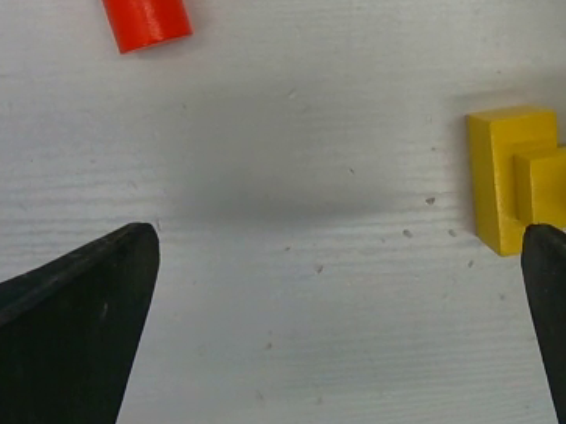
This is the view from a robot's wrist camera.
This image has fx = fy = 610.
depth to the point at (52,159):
9 inches
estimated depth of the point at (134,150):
9 inches
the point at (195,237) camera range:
9 inches
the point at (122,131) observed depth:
9 inches
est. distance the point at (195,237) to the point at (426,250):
3 inches
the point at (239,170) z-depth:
9 inches
